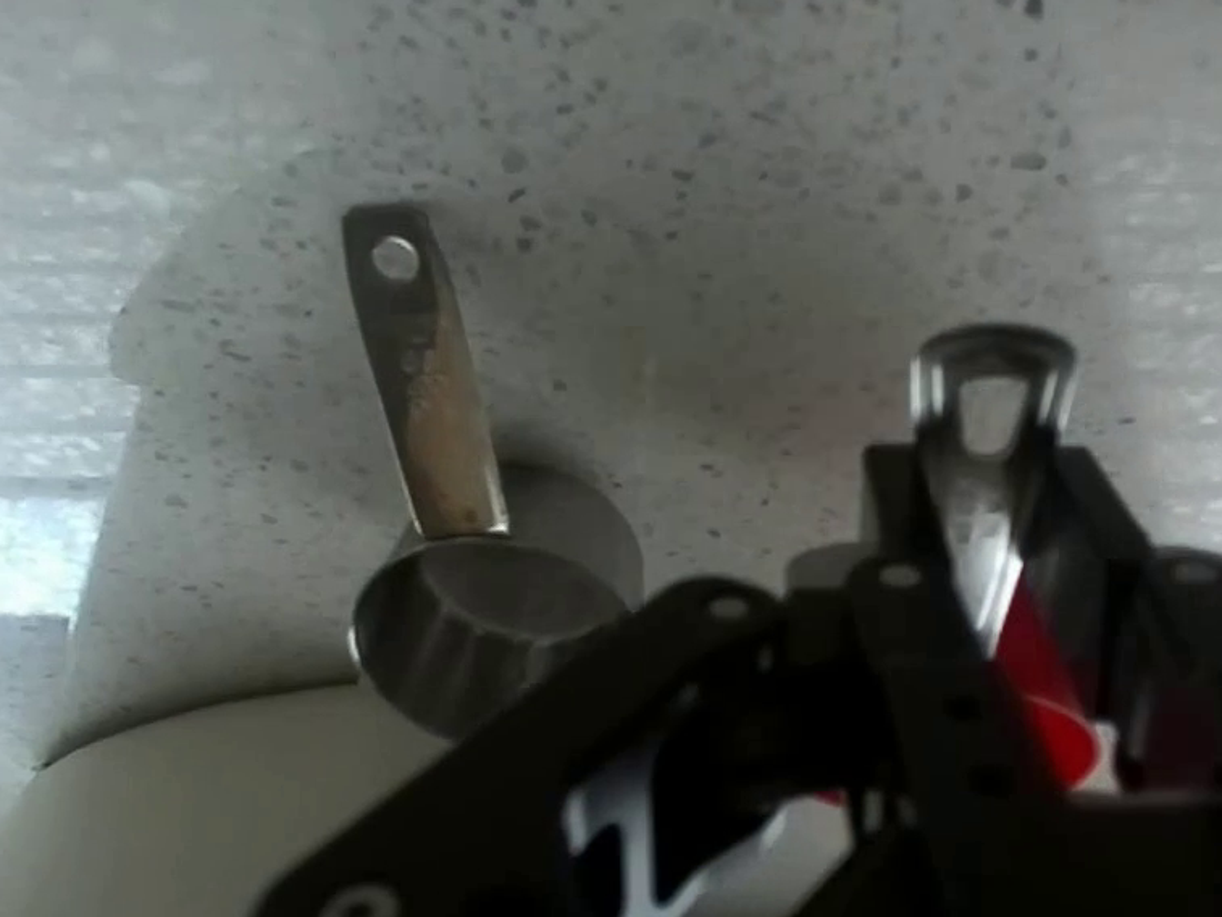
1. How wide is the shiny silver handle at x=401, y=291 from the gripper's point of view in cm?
About 1.7 cm.
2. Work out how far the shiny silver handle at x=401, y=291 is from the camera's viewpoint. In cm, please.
I'd say 20.3 cm.
